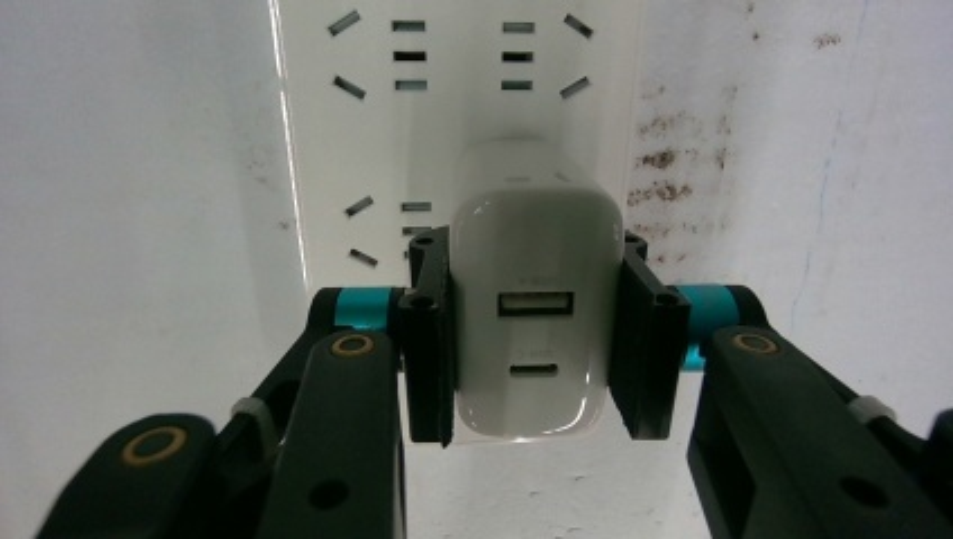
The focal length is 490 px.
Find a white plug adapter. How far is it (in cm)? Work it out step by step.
Pixel: (538, 234)
Endpoints: (455, 289), (614, 289)
Size in the image = 614 - 455 = 159 px
Real size ≈ 3.0 cm
Distance = focal length × real size / size in the image = 490 × 3.0 / 159 = 9.2 cm
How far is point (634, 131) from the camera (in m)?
0.151
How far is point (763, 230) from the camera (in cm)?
16.7
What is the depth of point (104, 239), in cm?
14.7
